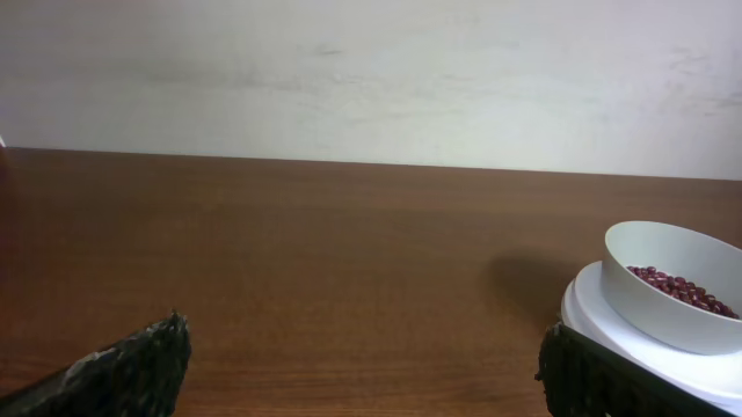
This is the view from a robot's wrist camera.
> how far ahead along the gripper direction is the bowl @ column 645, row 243
Measure in inches. Just the number.
8.3
> distance left right from fingers to the bowl in inches? Just the number. Positive means right.
9.5
